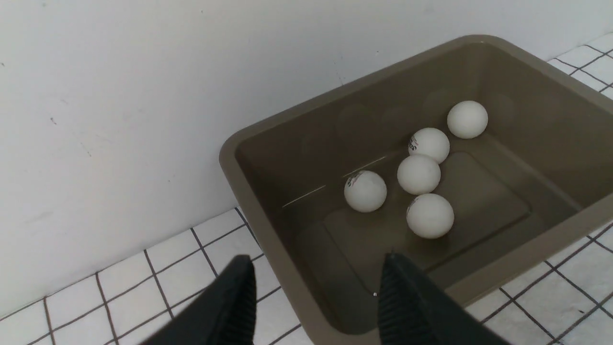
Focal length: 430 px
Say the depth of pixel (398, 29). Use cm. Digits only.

43.9

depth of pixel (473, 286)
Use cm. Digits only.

29.1

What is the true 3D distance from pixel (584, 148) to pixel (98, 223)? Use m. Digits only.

0.455

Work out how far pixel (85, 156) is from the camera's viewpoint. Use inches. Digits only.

13.8

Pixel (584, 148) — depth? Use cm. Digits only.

40.3

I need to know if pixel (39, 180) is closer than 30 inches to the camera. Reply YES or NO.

YES

